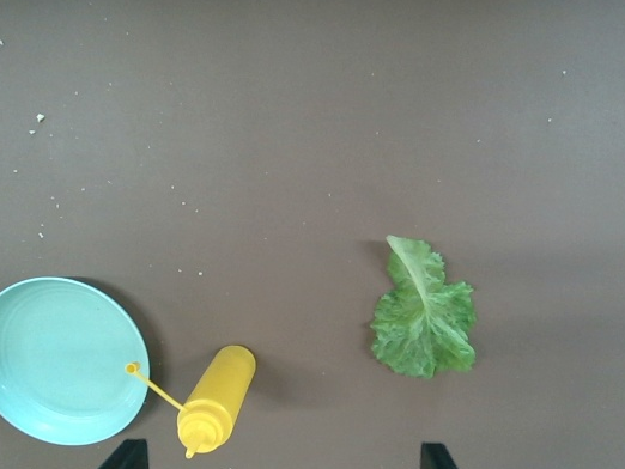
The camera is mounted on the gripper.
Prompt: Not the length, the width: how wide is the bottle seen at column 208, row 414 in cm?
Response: 4.5

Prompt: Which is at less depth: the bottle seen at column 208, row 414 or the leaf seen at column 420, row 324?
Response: bottle

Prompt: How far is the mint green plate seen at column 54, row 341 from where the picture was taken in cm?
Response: 52.6

